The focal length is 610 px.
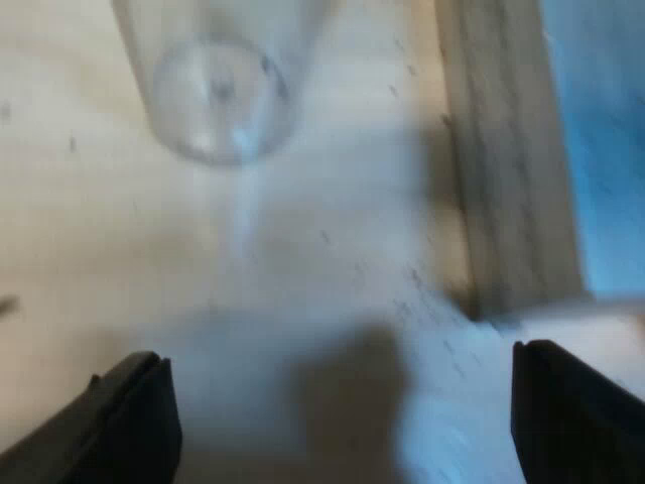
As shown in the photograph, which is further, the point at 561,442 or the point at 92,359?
the point at 92,359

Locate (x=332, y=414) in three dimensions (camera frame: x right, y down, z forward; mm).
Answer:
(0, 40, 157)

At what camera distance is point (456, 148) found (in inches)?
7.14

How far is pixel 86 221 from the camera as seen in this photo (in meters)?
0.15

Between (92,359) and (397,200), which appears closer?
(92,359)

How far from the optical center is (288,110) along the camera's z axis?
0.17m

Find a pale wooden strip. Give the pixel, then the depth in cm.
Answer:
(514,161), 14.9 cm

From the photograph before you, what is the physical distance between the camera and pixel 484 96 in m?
0.16

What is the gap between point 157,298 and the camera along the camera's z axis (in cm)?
15.4

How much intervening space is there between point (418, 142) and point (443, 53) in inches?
1.19

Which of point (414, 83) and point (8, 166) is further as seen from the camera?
point (414, 83)

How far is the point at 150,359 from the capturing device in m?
0.11

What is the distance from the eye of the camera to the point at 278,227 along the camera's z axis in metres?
0.17

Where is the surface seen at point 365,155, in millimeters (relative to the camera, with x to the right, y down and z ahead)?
(10, -29, 175)

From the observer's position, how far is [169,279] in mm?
156

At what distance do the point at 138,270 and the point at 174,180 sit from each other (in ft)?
0.08

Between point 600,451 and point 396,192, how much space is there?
101 mm

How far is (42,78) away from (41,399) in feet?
0.27
